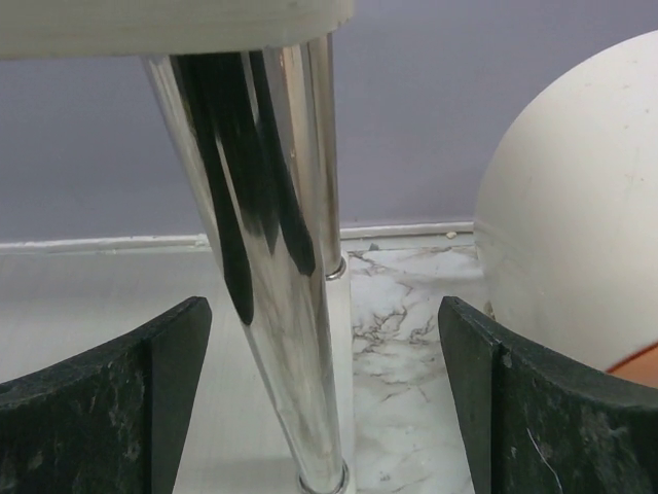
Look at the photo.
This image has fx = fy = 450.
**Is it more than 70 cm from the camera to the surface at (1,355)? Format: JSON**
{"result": false}

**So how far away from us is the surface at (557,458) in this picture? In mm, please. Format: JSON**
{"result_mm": 68}

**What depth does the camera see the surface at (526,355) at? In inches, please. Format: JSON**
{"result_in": 3.6}

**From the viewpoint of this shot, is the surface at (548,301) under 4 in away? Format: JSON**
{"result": false}

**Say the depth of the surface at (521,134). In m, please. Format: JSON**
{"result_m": 0.264}

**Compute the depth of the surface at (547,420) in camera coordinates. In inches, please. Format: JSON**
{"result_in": 2.8}

